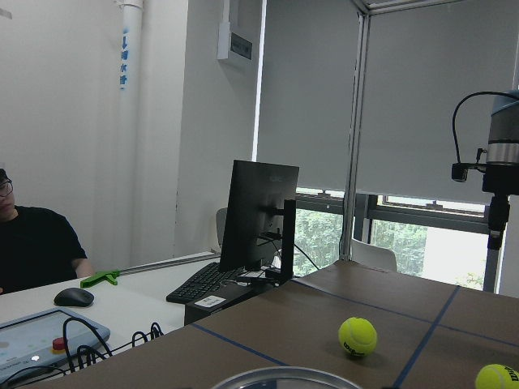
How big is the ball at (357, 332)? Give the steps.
Physical size ≈ 6.7 cm
Edges: (357, 317), (357, 356)
Size in pixels = 356 - 317 = 39 px
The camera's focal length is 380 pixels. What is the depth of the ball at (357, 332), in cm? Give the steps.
Distance from the camera = focal length * physical size / size in pixels = 380 * 6.7 / 39 = 65.3 cm
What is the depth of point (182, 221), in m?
2.46
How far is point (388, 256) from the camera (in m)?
2.01
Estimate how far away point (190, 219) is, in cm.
251.8
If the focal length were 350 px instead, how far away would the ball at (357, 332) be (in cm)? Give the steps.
Distance from the camera = focal length * physical size / size in pixels = 350 * 6.7 / 39 = 60.1 cm
